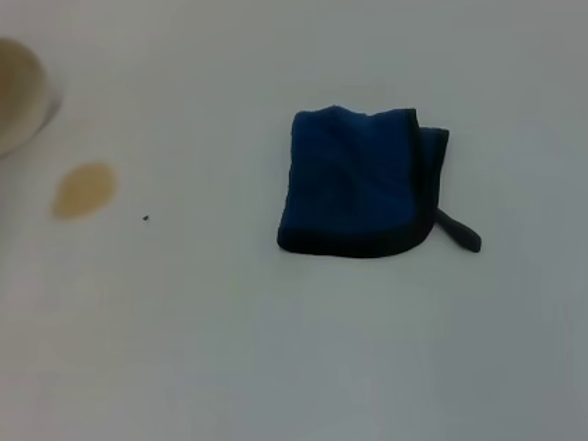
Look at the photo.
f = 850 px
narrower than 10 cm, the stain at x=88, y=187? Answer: yes
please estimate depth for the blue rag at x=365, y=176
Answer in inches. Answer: The camera is 23.3 in from the blue rag at x=365, y=176.
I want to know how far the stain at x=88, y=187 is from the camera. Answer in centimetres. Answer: Maybe 61.6 cm.
